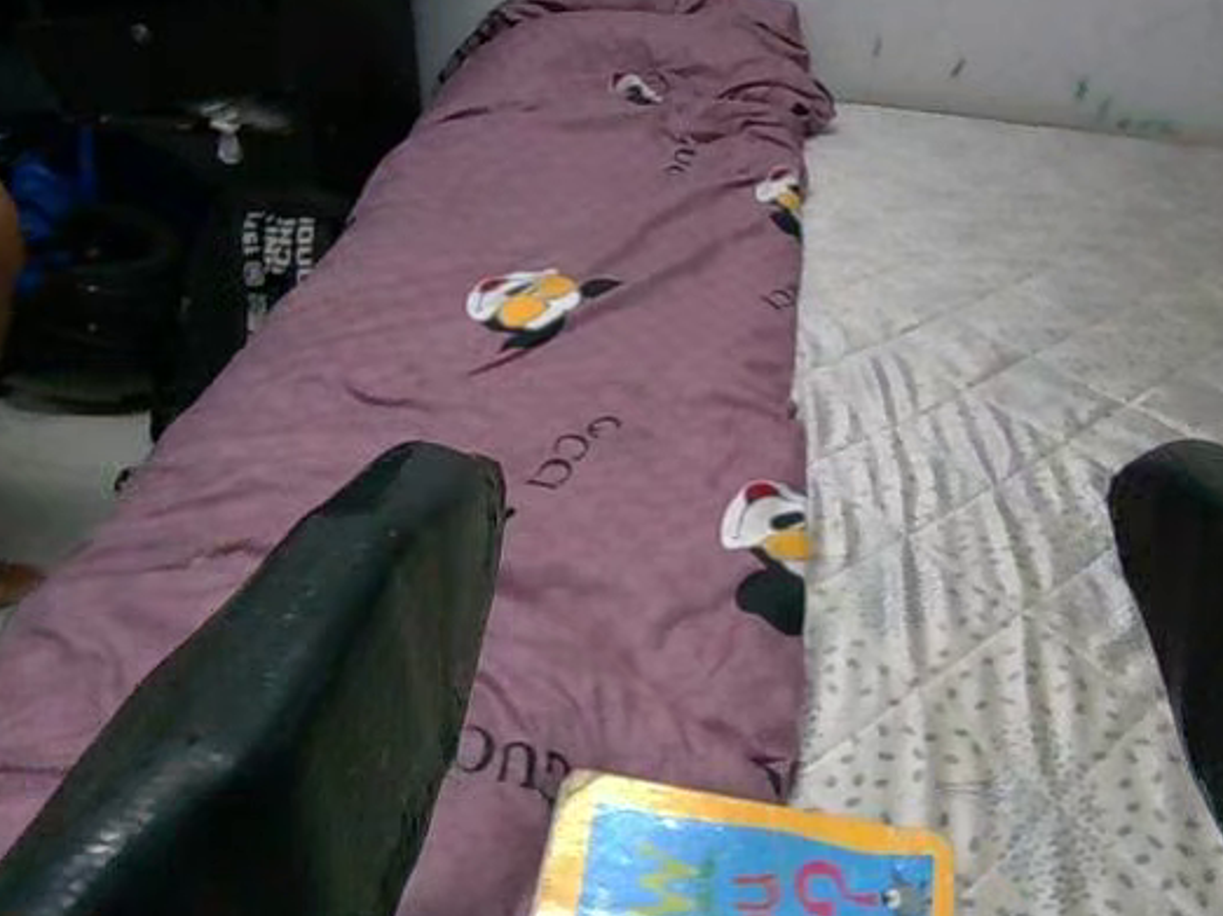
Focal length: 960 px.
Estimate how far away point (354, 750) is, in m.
0.07
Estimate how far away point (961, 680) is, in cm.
54.4
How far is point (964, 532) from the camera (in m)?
0.65
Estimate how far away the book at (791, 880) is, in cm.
42.2
